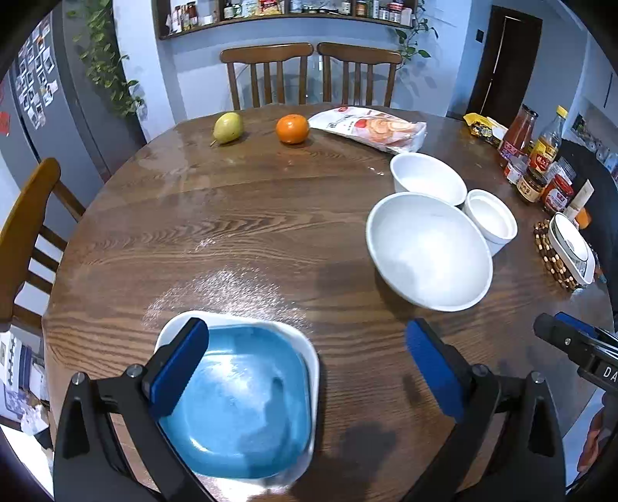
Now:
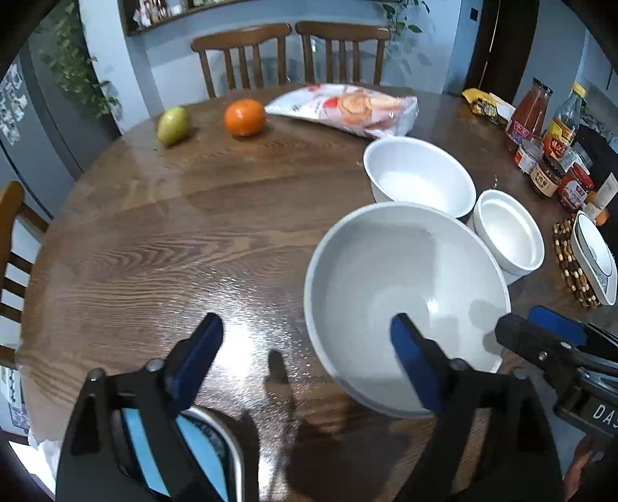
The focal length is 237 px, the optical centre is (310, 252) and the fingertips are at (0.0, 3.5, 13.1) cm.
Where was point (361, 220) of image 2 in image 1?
[391, 203]
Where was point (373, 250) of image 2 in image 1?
[399, 224]
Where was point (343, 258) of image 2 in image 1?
[381, 226]
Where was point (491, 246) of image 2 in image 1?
[477, 224]
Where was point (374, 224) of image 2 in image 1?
[400, 207]
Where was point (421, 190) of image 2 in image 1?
[429, 188]
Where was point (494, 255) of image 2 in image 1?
[480, 230]
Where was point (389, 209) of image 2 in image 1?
[410, 197]
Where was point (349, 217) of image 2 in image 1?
[384, 200]
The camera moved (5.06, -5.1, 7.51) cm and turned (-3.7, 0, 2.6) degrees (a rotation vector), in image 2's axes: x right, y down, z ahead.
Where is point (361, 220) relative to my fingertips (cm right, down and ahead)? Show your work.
In image 1: (391, 203)
Lens distortion: too large to triangulate
Estimated depth ≈ 15.4 cm
Right of the camera = (x - centre x) * depth / focal length = (361 - 310) * 15.4 / 237 = 3.3 cm
Down from the camera = (y - centre y) * depth / focal length = (220 - 252) * 15.4 / 237 = -2.1 cm
From the fingertips = (right, down, depth) - fingertips = (3.3, -2.1, 15.4) - (0.0, 3.5, 13.1) = (3.3, -5.6, 2.3) cm
Is that point where the fingertips would close? no
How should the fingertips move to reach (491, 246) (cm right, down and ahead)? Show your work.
In image 1: (477, 224)
Lens distortion: too large to triangulate
Estimated depth ≈ 13.9 cm
Right of the camera ≈ 13.5 cm
Down from the camera ≈ -0.5 cm
From the fingertips = (right, down, depth) - fingertips = (13.5, -0.5, 13.9) - (0.0, 3.5, 13.1) = (13.5, -4.0, 0.8) cm
Is that point where the fingertips would close? no
